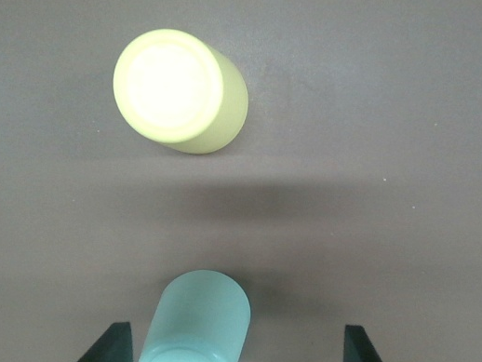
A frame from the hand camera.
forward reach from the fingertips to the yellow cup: 3cm
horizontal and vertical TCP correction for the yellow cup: Left: 3cm / up: 11cm
